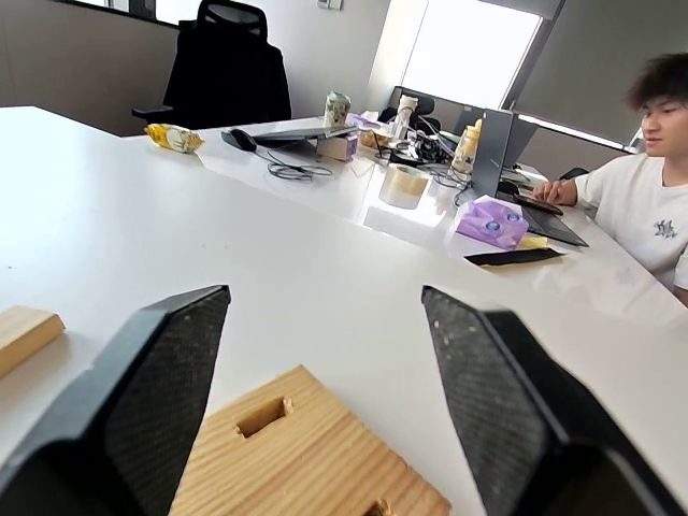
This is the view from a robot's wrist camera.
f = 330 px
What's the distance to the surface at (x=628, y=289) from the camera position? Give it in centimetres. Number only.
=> 58.2
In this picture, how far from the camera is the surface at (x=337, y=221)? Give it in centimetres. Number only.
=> 54.6
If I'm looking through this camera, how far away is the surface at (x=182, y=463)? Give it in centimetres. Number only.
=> 7.6
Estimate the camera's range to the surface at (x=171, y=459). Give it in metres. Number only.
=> 0.071
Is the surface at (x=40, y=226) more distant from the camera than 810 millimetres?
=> No
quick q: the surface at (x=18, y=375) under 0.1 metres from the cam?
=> No
